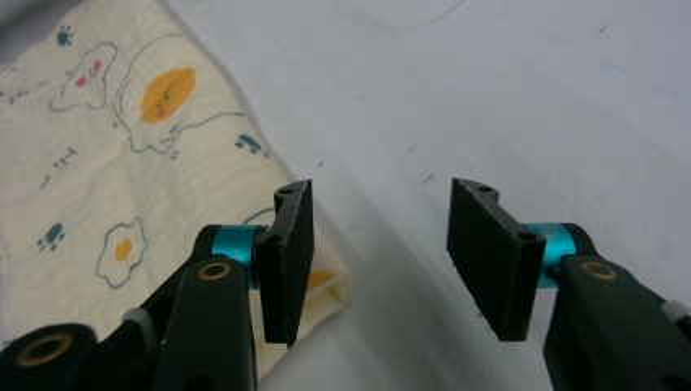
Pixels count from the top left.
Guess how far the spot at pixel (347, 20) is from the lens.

The z-distance from the camera to the spot at pixel (347, 20) is 17.8 cm.

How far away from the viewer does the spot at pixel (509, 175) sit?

Measured from the camera, the spot at pixel (509, 175) is 12.0 cm away.

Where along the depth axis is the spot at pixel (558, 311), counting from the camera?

The distance from the camera to the spot at pixel (558, 311) is 6.6 cm.

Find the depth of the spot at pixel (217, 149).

The range from the camera to the spot at pixel (217, 149) is 13.9 cm.

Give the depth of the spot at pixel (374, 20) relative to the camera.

The z-distance from the camera to the spot at pixel (374, 20) is 17.2 cm.

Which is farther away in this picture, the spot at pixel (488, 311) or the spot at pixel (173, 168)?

Comparing the spot at pixel (488, 311) with the spot at pixel (173, 168), the object at greater depth is the spot at pixel (173, 168).

